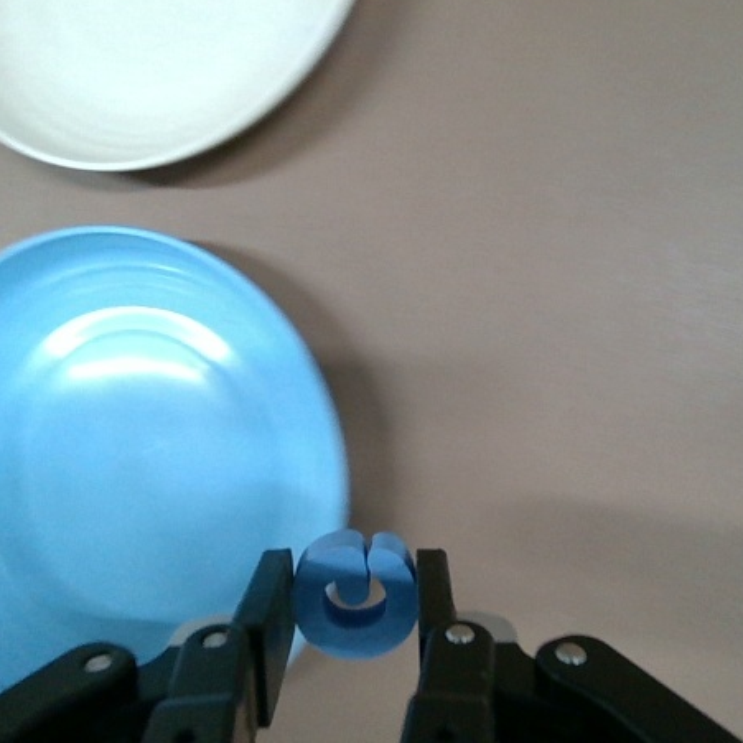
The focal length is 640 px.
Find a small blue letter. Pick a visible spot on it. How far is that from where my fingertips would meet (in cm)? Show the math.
Where the fingertips would meet: pixel (353, 582), depth ~ 16.4 cm
Small blue letter: pixel (356, 593), depth ~ 14.5 cm
Forward = object depth - fingertip depth = 14.5 - 16.4 = -1.9 cm
Right of the fingertips ~ 0.2 cm
Down from the fingertips ~ -0.4 cm
Straight-line distance = sqrt(forward**2 + right**2 + down**2) = sqrt((-1.9)**2 + 0.2**2 + (-0.4)**2) = 2.0 cm
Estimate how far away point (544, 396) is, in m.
0.244
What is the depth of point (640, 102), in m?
0.237
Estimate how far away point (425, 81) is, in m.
0.252
